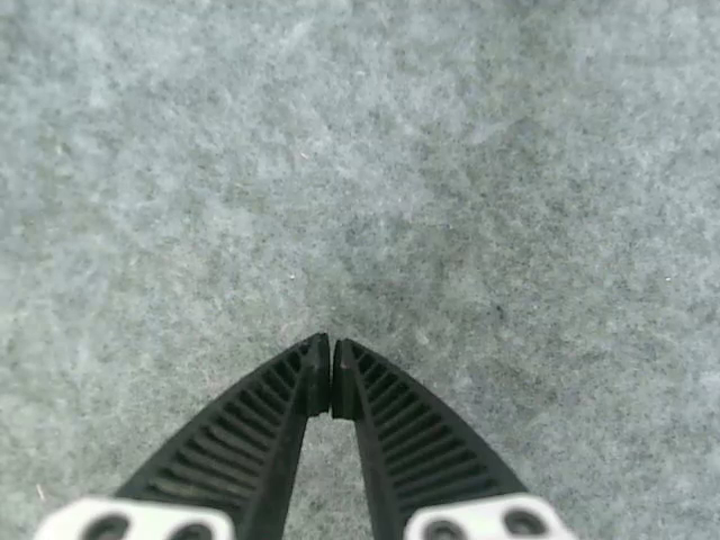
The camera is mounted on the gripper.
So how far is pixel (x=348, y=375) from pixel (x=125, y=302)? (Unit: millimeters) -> around 64mm
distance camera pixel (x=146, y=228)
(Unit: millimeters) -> around 133mm
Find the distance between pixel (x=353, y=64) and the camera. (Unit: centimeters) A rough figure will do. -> around 14cm
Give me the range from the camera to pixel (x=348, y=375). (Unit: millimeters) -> around 113mm
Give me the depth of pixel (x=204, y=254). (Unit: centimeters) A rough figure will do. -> around 13cm
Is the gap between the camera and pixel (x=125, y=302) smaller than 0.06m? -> no
